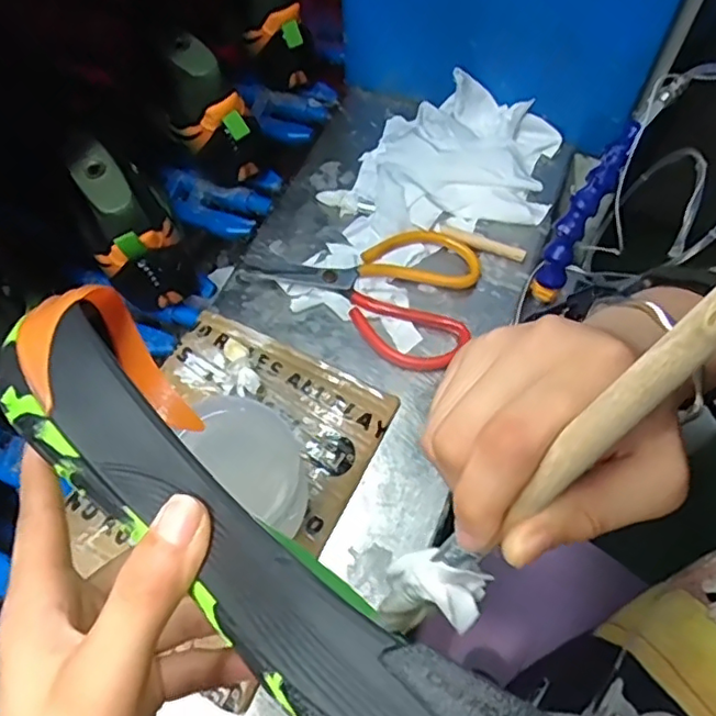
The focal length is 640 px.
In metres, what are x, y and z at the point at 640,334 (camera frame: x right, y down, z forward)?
(0.111, -0.009, 0.249)

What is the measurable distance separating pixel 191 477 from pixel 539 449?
101 millimetres

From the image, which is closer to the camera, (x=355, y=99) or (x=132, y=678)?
(x=132, y=678)

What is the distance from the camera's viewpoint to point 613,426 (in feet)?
0.52

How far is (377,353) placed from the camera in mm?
510

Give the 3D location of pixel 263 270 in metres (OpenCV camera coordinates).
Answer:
(-0.081, -0.075, 0.546)

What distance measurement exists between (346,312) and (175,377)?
0.14m

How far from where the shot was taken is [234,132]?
21.81 inches

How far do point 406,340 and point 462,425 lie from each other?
0.33m

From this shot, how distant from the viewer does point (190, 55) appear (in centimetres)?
53.4

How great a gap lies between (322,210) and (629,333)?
390 millimetres

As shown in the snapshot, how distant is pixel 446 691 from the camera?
0.14 metres

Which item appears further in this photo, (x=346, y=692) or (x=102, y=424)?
(x=102, y=424)

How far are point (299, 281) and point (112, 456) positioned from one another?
357 mm

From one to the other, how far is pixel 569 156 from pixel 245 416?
17.29 inches

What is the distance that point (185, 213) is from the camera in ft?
2.09

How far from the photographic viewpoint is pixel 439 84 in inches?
25.57

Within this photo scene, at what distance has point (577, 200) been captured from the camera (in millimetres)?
488

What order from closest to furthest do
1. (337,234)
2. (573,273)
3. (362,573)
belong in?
(362,573) → (337,234) → (573,273)

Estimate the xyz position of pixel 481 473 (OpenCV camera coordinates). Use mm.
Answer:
(34, 32, 177)

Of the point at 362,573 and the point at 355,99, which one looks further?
the point at 355,99

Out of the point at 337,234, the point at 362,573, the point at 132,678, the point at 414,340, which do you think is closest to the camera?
the point at 132,678

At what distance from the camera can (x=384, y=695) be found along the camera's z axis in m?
0.14
